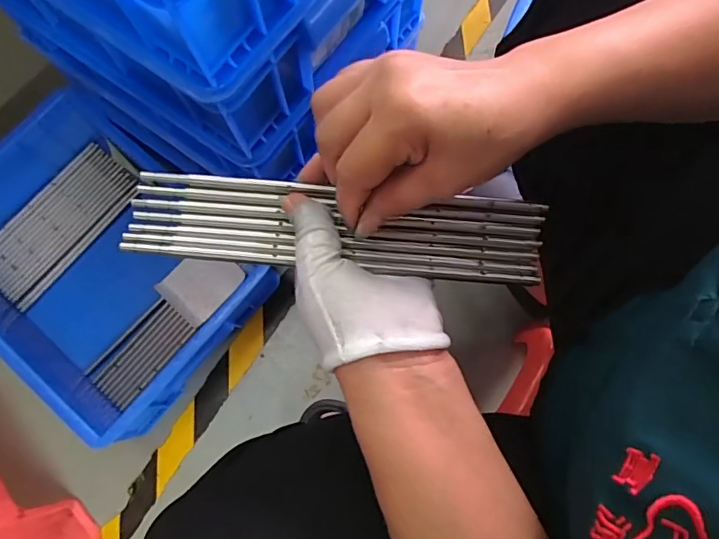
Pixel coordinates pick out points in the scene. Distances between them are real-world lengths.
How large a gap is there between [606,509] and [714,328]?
8.6cm

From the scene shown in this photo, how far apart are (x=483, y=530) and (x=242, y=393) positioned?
508 millimetres

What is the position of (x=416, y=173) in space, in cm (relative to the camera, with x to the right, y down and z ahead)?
(2.9, -5.0, 25.4)

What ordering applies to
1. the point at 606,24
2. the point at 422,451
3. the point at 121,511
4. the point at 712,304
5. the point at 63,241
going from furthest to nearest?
1. the point at 63,241
2. the point at 121,511
3. the point at 606,24
4. the point at 422,451
5. the point at 712,304

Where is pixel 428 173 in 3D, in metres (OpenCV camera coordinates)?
(0.035, -0.049, 0.252)

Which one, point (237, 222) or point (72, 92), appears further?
point (72, 92)

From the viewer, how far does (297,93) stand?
0.444m

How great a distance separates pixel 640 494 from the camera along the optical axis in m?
0.184

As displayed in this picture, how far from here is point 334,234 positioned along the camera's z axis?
28.2cm

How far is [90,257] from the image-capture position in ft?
2.370

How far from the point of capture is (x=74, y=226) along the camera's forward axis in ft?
2.427

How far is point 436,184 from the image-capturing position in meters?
0.257

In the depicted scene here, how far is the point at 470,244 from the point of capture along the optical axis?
31.3 cm

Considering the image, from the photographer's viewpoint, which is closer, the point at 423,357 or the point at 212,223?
the point at 423,357

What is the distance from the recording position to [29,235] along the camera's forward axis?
0.737m

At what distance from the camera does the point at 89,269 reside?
71.9 centimetres

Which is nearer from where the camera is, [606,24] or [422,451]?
[422,451]

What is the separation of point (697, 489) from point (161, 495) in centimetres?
66.0

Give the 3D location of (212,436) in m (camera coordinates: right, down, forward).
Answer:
(-0.203, 0.231, 0.680)

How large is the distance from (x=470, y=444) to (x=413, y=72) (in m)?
0.193

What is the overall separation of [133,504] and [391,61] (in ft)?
2.192

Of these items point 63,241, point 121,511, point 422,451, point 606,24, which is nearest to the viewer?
point 422,451

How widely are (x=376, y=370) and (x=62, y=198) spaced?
27.42 inches
